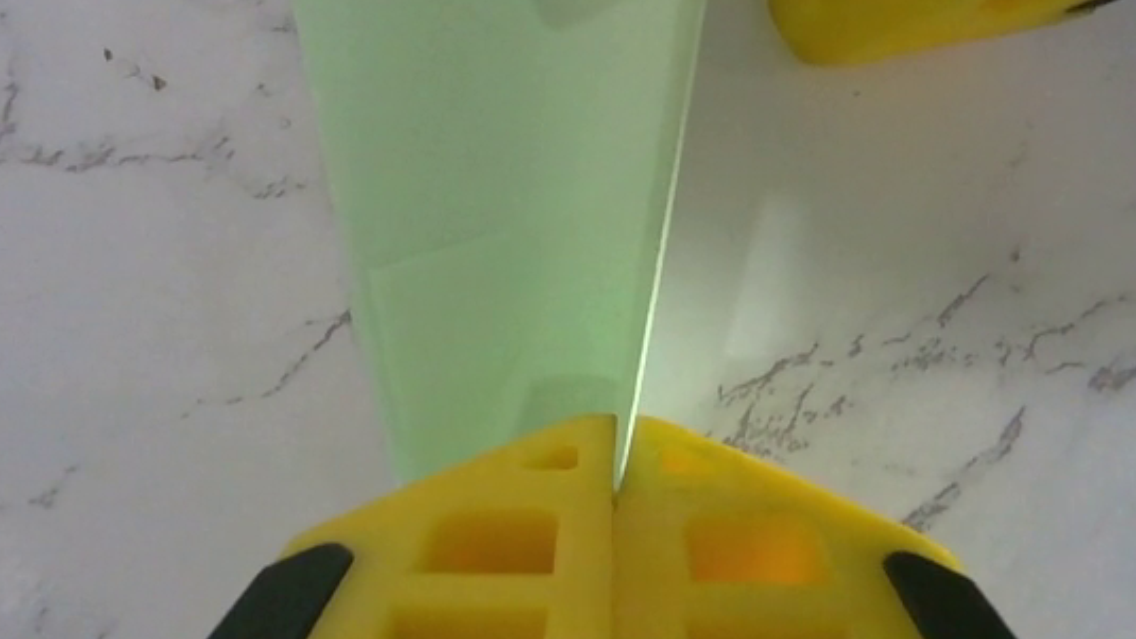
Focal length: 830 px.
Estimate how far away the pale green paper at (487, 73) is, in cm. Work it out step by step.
True size ≈ 6.0 cm
Edge pixels: (302, 42), (685, 108)
Size in pixels = √((685 - 302)² + (108 - 42)²) = 389 px
Depth = focal length × true size / size in pixels = 830 × 6.0 / 389 = 12.8 cm
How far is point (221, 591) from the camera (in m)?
0.101
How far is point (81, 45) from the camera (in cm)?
12.9
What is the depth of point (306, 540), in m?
0.065
